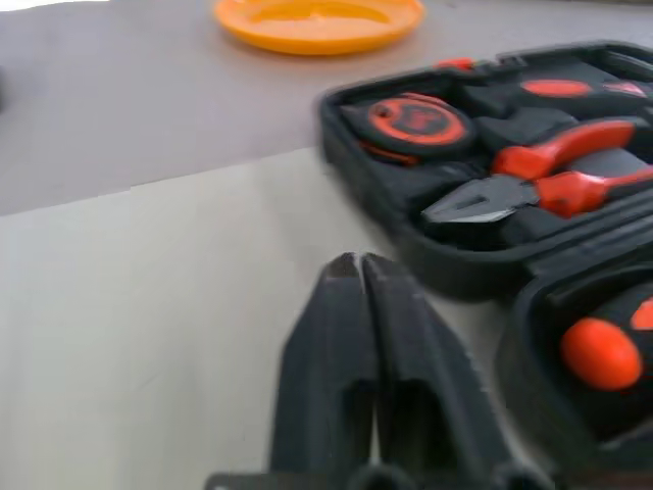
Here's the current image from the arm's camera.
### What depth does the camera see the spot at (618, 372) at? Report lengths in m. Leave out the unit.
0.115

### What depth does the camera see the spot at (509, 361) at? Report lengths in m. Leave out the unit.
0.122

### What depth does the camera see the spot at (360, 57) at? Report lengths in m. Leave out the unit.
0.328

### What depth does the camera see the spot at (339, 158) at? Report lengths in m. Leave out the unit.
0.197

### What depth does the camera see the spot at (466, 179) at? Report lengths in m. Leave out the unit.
0.175

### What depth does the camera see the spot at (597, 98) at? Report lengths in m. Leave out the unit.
0.222

